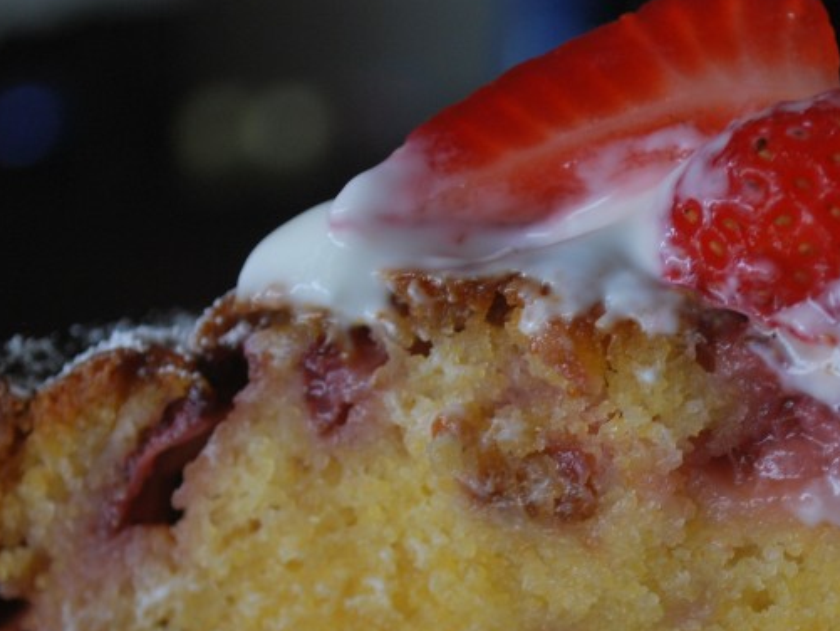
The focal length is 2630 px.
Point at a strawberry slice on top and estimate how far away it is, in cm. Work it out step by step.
Location: (604, 108)
Edge pixels: (334, 219), (824, 15)
Span in pixels = sqrt((824 - 334)^2 + (219 - 15)^2) = 531 px
Physical span: about 4.3 cm
Depth = focal length * physical span / span in pixels = 2630 * 4.3 / 531 = 21.3 cm
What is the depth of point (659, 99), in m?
0.210
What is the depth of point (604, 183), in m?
0.210
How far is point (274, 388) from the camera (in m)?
0.213
